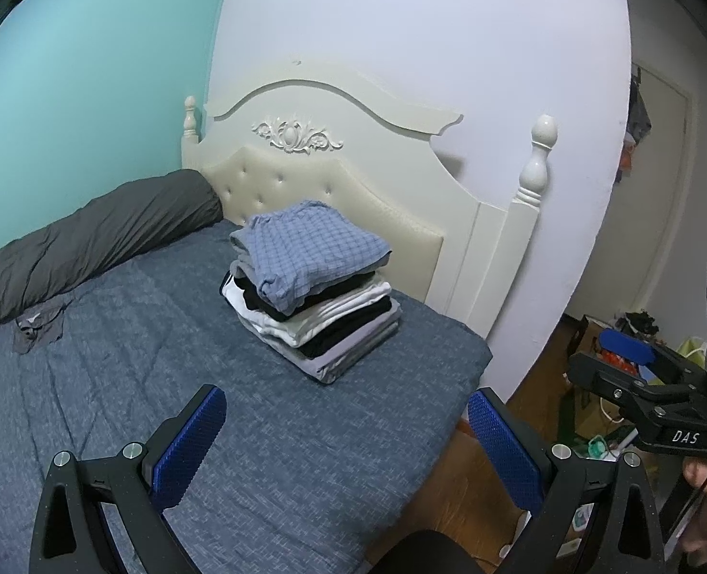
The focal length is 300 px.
### If I drew a straight line from the cream headboard at (346, 164) to the wooden floor at (466, 500), how long would it be?
They're about 1105 mm apart.

### Compared to the blue bed at (274, 428), how much farther from the lens is the spot at (538, 402)?
Just about 703 mm.

### What's the depth to the wooden floor at (466, 500)?
Looks like 737 mm.

